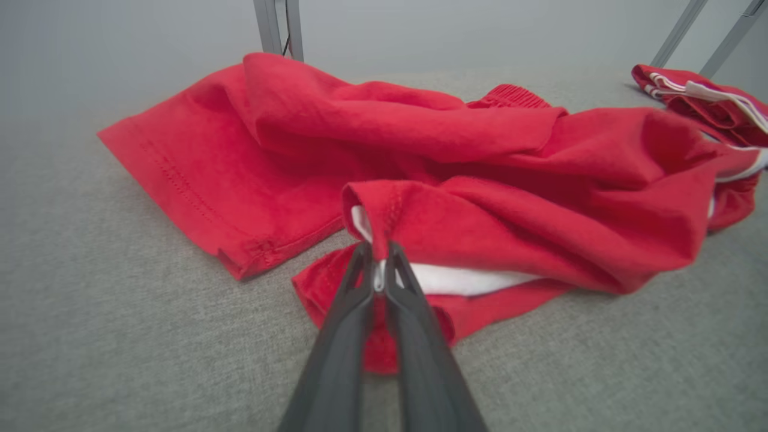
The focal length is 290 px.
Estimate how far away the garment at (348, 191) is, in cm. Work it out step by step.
True span ≈ 26.4 cm
Edges: (113, 152), (697, 250)
Apparent span = √((697 - 113)² + (250 - 152)²) = 592 px
Distance = focal length · true span / apparent span = 290 · 26.4 / 592 = 12.9 cm
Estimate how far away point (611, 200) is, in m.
0.133
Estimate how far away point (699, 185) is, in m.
0.123
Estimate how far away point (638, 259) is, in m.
0.118
